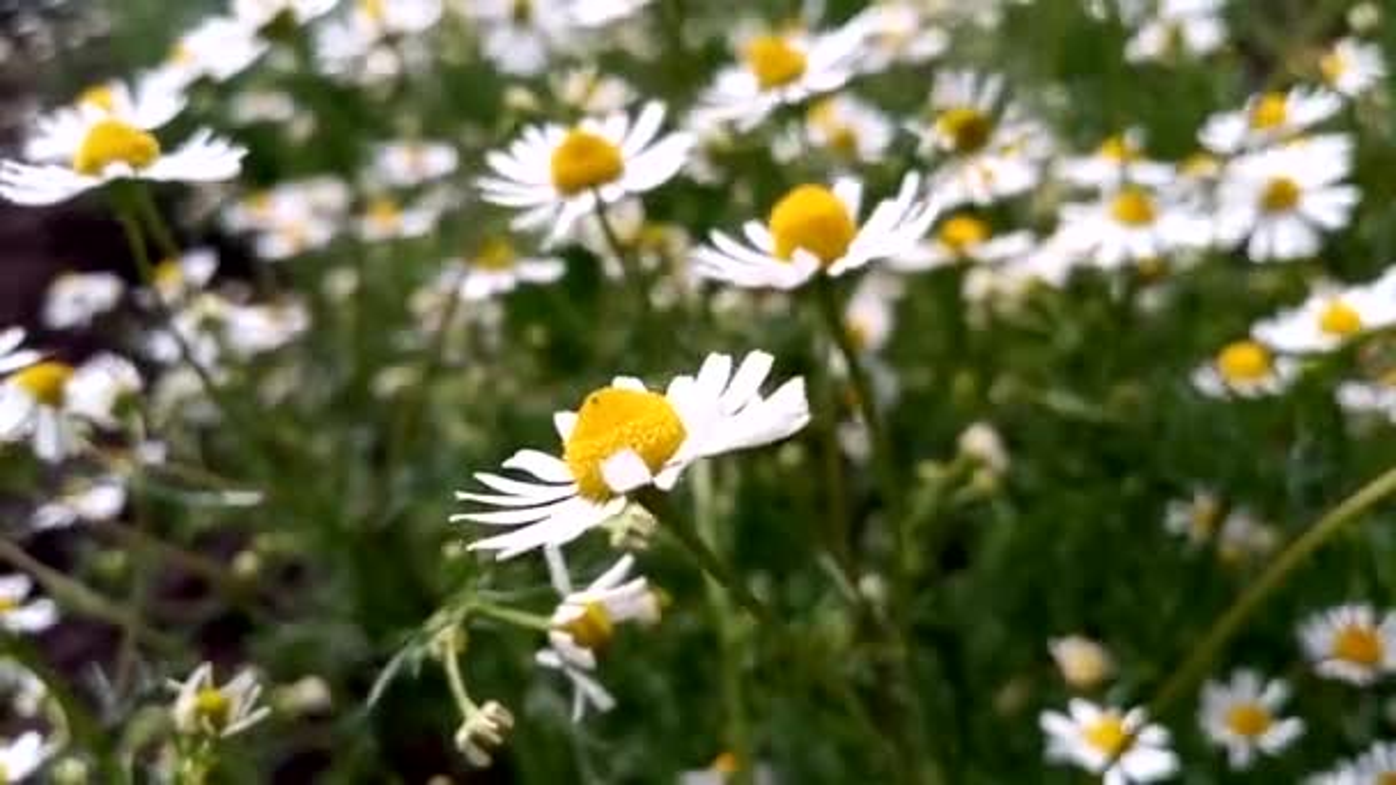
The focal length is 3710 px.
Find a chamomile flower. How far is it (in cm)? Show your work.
Location: (632, 448)
Endpoints: (453, 517), (802, 379)
Apparent size = √((802 − 453)² + (517 − 379)²) = 375 px
Actual size ≈ 2.3 cm
Distance = focal length × actual size / apparent size = 3710 × 2.3 / 375 = 22.8 cm
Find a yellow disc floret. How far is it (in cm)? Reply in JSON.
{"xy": [621, 434], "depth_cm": 23.0}
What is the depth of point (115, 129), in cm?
30.3
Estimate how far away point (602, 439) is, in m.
0.23
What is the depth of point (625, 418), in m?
0.23
